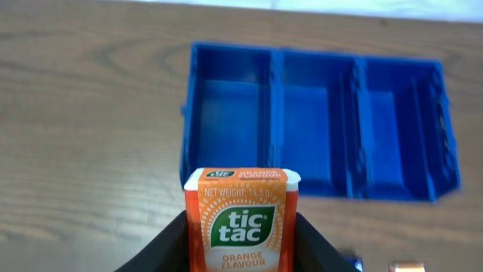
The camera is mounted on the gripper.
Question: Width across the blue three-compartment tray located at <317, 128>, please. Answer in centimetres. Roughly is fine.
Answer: ~17 centimetres

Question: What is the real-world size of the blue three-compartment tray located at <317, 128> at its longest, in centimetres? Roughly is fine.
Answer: ~30 centimetres

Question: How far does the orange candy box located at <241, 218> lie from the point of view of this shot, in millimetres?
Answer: ~75 millimetres

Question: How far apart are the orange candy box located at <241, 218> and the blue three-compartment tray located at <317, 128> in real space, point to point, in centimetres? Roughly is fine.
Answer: ~30 centimetres

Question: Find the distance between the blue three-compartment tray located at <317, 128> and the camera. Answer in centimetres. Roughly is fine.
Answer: ~35 centimetres

